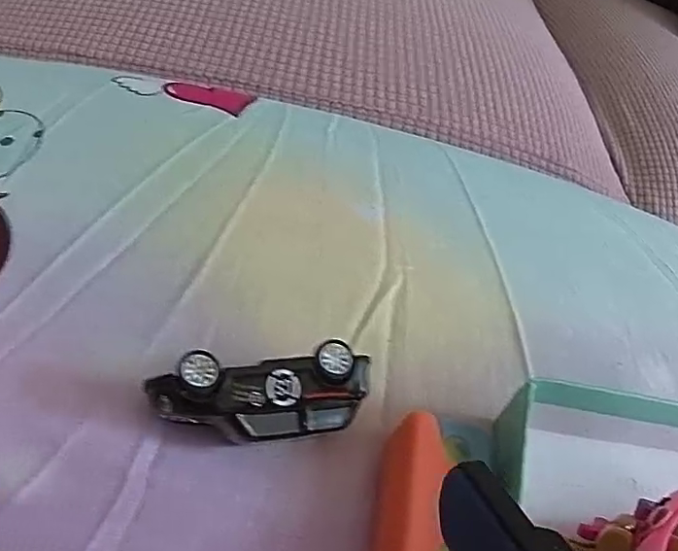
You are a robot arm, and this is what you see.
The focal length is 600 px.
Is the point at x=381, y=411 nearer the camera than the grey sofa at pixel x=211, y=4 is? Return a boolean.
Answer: true
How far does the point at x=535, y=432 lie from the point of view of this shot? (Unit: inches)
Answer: 8.6 inches.
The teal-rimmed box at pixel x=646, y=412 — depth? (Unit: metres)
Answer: 0.211 metres or so.
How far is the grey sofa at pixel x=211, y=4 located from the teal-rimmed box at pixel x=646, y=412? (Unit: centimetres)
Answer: I get 38.3 centimetres.
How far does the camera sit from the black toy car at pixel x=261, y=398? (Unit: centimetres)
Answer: Roughly 17.9 centimetres from the viewpoint.
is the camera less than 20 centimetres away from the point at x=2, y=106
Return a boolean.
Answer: false
